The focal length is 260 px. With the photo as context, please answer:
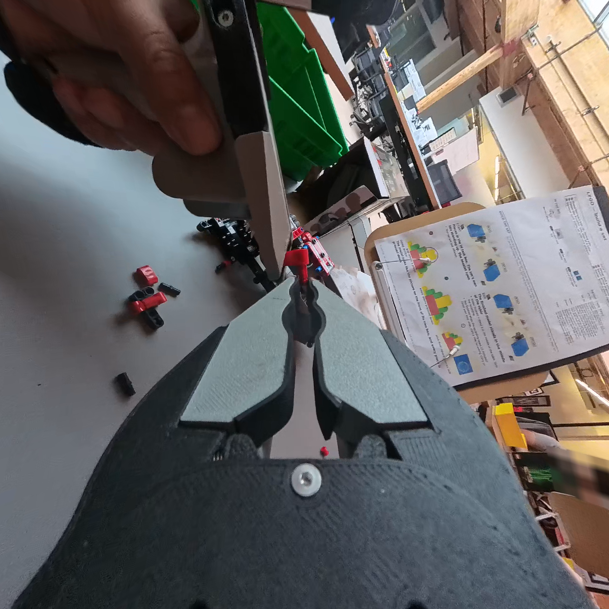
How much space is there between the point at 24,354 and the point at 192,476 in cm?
16.0

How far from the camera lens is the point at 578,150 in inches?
188.31

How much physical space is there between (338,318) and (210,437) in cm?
6.0

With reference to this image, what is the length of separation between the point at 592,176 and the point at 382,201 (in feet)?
23.530

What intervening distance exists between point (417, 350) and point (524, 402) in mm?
2402

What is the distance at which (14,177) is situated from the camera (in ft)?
0.524

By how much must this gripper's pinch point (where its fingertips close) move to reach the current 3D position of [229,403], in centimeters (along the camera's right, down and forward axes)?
(-2.0, 4.1, -8.4)

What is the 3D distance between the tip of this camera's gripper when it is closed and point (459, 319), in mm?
399

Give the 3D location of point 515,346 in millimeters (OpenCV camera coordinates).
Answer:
(353, 70, 428)

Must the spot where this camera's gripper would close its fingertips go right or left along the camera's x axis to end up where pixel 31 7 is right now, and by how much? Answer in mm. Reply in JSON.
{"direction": "left", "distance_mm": 109}

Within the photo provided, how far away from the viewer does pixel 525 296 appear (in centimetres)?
43.8

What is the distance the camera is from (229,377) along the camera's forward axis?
0.076 meters

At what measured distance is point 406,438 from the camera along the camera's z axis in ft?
0.200

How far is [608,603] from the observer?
2.687 metres

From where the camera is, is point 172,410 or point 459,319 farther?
point 459,319

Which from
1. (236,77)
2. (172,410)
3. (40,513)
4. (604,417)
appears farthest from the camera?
(604,417)

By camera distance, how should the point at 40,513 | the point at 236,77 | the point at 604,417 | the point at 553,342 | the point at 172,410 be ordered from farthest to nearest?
the point at 604,417 > the point at 553,342 > the point at 40,513 > the point at 236,77 > the point at 172,410

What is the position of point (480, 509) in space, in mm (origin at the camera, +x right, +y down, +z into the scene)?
(32, 37, 46)

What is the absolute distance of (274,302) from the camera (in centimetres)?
11.0

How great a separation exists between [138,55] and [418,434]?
15.8 cm

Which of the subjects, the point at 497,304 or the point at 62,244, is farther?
the point at 497,304

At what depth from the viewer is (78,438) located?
147 millimetres

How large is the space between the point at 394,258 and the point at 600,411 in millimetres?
6722

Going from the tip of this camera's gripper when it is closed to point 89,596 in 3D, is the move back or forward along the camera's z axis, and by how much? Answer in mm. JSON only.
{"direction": "back", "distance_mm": 116}

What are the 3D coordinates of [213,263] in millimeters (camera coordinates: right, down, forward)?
(-93, -43, 263)

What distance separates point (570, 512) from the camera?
4.261ft

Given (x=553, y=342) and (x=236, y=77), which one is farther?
(x=553, y=342)
